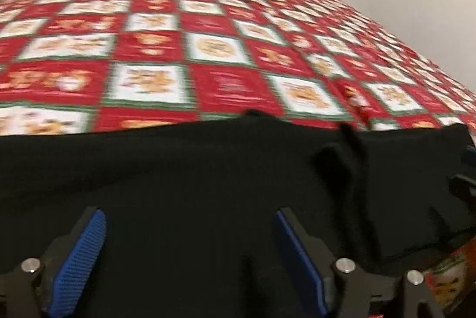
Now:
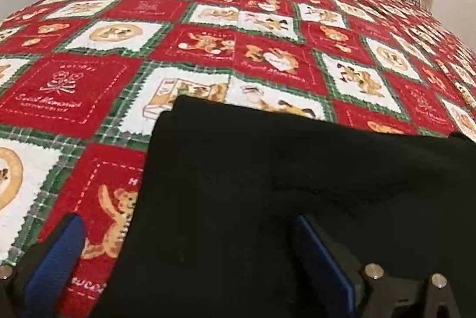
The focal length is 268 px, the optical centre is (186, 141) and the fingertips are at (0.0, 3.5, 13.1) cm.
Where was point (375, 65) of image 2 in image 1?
[184, 60]
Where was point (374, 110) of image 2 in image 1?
[147, 107]
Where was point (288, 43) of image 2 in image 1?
[91, 61]
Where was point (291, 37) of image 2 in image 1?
[98, 54]
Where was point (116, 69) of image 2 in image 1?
out of view
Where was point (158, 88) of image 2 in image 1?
out of view
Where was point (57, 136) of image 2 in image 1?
out of view
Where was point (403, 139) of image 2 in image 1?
[148, 131]
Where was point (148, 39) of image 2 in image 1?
out of view
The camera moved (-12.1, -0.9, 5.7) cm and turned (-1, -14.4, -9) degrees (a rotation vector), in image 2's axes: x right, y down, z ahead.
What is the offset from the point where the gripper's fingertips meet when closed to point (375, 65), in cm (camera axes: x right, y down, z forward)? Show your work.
Match in image 1: (184, 60)
Lens distortion: too large to triangulate
Estimated depth ≈ 23.0 cm
Right of the camera ≈ 20.7 cm
Down from the camera ≈ -8.2 cm
From the fingertips = (right, down, depth) − fingertips = (20.7, -8.2, 23.0) − (0.0, 3.5, 13.1) = (20.7, -11.7, 9.9) cm
Is that point where the fingertips would close? no
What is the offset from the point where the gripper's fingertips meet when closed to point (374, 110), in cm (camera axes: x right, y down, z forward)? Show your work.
Match in image 1: (147, 107)
Lens distortion: too large to triangulate
Estimated depth ≈ 17.4 cm
Right of the camera ≈ 14.9 cm
Down from the camera ≈ -2.5 cm
From the fingertips = (right, down, depth) − fingertips = (14.9, -2.5, 17.4) − (0.0, 3.5, 13.1) = (14.9, -6.0, 4.3) cm
Is that point where the fingertips would close? no
